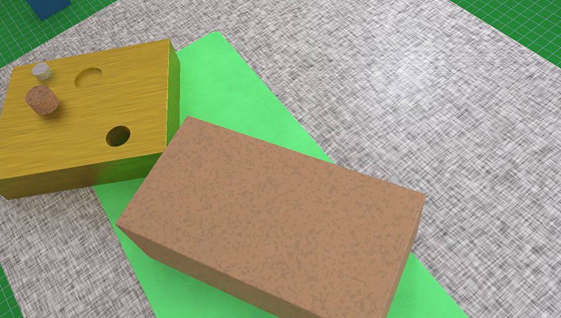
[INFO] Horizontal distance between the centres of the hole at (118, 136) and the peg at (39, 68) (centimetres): 16.3 cm
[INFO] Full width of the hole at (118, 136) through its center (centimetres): 2.9 cm
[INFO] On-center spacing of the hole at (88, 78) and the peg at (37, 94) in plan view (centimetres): 5.9 cm
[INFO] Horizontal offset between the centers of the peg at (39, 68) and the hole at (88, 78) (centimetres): 6.6 cm
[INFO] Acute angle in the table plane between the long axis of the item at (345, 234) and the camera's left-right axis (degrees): 26 deg
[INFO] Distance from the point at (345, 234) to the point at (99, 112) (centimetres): 34.1 cm
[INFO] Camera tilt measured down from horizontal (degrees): 57 deg
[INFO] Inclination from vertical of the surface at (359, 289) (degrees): 90 deg
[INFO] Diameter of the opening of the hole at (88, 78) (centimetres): 3.7 cm
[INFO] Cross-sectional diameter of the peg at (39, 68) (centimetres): 2.1 cm
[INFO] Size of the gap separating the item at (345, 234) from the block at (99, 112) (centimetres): 2.7 cm
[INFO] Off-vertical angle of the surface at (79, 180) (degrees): 0 deg
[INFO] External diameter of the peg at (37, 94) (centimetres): 3.1 cm
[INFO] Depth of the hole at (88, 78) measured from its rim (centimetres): 0.5 cm
